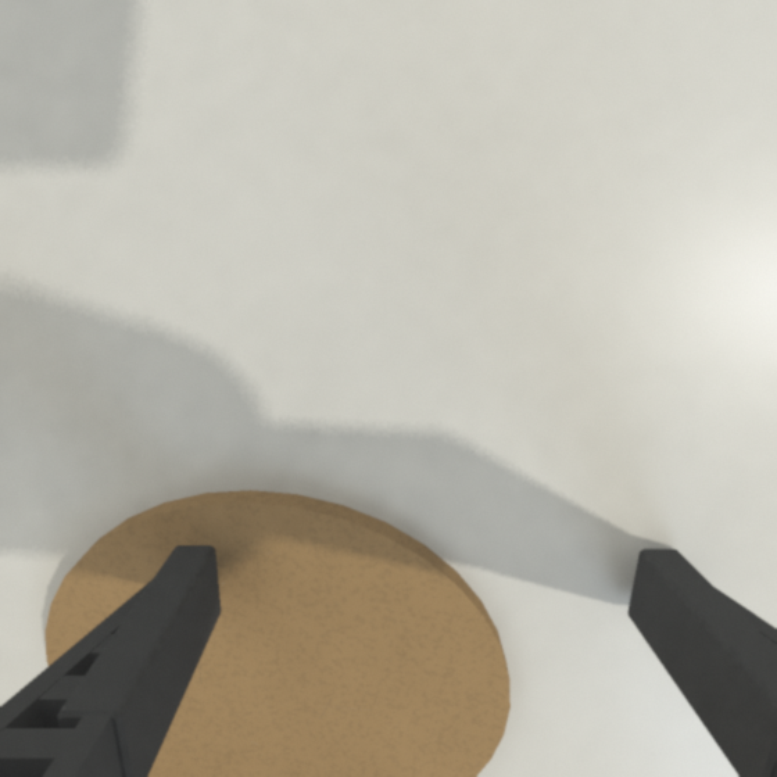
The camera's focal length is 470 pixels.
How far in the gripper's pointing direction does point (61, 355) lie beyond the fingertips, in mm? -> 5 millimetres.
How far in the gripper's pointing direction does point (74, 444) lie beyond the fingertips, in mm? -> 7 millimetres.
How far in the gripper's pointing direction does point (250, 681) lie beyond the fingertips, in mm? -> 6 millimetres.
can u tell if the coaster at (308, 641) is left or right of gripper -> Left.
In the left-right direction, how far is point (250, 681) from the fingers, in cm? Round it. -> Left: 4 centimetres.
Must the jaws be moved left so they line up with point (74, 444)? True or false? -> True.
